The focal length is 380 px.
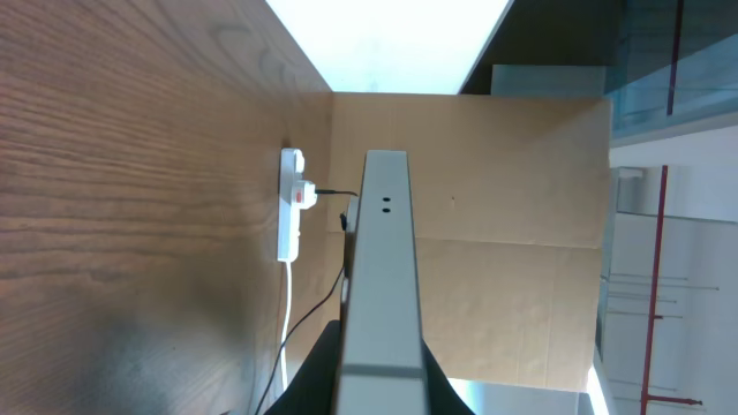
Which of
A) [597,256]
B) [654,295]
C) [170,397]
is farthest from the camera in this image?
[654,295]

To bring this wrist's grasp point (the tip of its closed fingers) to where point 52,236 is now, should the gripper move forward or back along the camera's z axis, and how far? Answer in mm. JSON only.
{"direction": "forward", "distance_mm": 141}

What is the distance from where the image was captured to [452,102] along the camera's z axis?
104.1 centimetres

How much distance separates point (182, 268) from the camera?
0.383 metres

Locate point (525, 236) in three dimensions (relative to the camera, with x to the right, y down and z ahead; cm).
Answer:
(42.1, 8.0, 103.0)

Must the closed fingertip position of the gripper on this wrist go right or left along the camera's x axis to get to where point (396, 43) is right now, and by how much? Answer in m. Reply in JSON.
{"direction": "right", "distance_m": 0.046}

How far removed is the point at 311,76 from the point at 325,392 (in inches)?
33.84

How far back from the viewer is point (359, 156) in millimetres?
1081

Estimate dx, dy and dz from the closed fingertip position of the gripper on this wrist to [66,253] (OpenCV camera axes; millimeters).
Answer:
(-202, -4, 151)

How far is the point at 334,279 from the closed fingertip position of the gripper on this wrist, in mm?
1031

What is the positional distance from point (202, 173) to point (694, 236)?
12.193 ft

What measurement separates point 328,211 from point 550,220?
0.620 meters

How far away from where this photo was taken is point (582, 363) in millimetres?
1025

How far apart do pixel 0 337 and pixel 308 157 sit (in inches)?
26.76

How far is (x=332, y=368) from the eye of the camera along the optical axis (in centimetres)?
6.8

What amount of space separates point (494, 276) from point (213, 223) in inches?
32.18

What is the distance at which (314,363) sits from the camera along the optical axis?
69 mm

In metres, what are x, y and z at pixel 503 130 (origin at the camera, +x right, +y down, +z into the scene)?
(0.360, -0.212, 1.028)

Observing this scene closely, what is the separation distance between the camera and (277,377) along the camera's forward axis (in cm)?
71.7

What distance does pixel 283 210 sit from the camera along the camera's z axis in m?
0.670

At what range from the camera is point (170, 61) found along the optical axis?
342 millimetres

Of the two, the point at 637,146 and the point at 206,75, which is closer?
the point at 206,75

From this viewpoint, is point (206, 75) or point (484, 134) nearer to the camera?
point (206, 75)

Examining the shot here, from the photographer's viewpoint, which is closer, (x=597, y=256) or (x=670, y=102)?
(x=597, y=256)

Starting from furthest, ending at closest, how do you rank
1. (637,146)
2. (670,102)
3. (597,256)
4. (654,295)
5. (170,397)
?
(654,295) → (670,102) → (637,146) → (597,256) → (170,397)

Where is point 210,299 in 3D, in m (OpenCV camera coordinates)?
(-0.193, 0.109, 0.445)

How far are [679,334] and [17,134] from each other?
3976 mm
